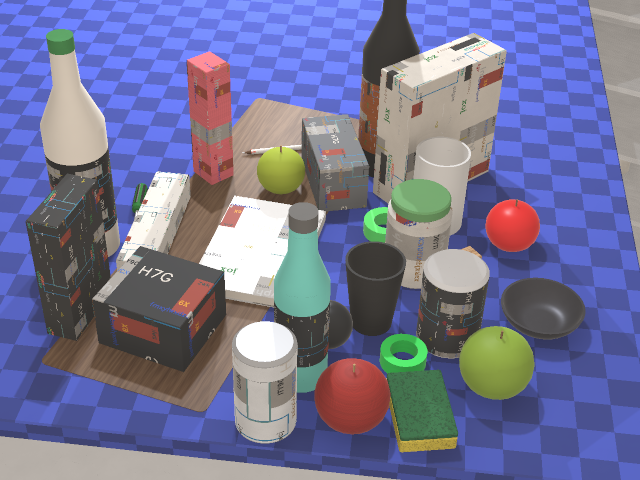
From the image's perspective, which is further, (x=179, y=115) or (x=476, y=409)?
(x=179, y=115)

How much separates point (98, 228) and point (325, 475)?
1.184 meters

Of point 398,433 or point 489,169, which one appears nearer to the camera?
point 398,433

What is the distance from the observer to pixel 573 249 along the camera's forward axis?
1.364m

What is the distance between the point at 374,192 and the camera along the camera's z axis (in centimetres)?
144.8

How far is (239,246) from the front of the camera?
4.356 feet

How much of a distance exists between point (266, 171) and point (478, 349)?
433 millimetres

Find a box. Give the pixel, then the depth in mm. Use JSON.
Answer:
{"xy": [437, 107], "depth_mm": 1343}

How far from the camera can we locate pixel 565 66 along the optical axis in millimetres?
1747

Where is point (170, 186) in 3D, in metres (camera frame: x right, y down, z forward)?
(-0.200, -0.072, 1.386)

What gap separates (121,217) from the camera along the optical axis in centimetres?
139.5

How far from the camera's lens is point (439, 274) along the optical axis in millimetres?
1149

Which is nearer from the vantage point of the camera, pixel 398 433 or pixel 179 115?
pixel 398 433

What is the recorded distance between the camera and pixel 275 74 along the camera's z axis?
1704 millimetres

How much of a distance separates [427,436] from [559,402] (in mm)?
173

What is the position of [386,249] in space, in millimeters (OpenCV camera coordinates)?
(78, 11, 1213)

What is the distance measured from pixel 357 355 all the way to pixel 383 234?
0.209 meters

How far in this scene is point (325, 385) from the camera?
107.9 cm
